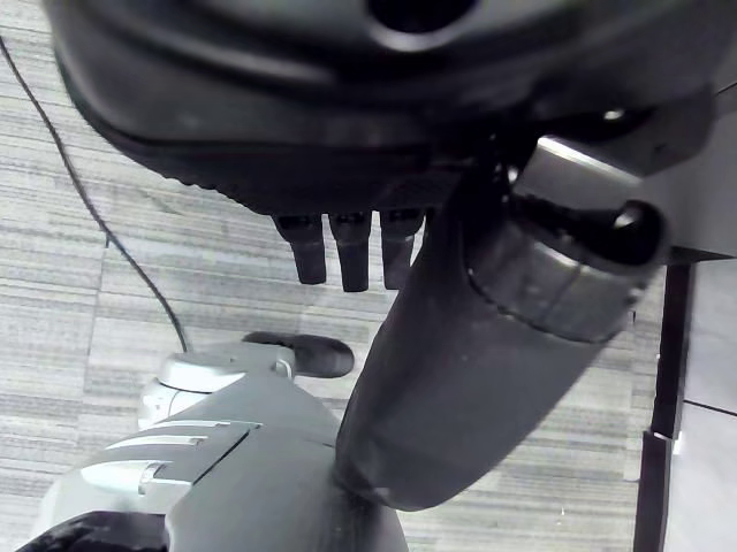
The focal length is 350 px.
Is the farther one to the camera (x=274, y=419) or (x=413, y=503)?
(x=274, y=419)

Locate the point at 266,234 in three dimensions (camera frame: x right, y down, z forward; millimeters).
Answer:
(-198, -90, 574)

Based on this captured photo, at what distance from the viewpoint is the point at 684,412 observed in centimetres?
64.5

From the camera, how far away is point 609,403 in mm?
670

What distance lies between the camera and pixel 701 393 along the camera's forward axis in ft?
2.040

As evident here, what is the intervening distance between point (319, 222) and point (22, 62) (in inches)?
28.74

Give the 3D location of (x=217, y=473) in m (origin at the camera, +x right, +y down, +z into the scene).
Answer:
(-0.054, 0.060, 0.111)

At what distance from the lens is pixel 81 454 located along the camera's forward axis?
524 mm

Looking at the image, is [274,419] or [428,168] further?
[274,419]

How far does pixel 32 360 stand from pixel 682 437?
110.7cm

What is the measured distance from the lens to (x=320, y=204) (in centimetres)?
8.8

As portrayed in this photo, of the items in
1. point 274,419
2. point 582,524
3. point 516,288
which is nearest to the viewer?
point 516,288

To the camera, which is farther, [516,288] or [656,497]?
[656,497]

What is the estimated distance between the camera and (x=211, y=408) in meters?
0.181

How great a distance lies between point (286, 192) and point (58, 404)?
0.682 metres

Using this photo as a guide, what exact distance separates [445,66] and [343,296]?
56.6 centimetres

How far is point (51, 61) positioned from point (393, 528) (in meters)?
0.796

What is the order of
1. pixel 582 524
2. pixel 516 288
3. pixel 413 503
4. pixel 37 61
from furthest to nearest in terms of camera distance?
pixel 582 524, pixel 37 61, pixel 413 503, pixel 516 288

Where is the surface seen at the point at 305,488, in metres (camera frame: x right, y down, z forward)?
(-0.027, 0.068, 0.118)

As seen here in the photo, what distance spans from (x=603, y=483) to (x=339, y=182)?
0.838 metres

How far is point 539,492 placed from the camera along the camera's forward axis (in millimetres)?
648

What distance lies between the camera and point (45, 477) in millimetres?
517

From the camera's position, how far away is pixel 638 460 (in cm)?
68.3
